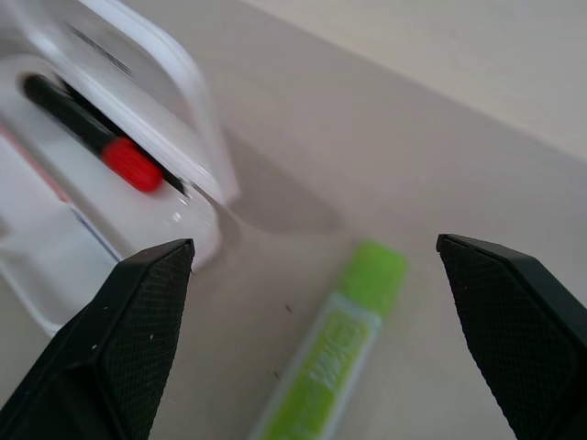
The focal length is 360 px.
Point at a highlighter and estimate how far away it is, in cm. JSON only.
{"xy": [338, 371], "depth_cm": 15.3}
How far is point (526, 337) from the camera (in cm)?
6.5
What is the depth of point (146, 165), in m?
0.205
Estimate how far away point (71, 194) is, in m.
0.201
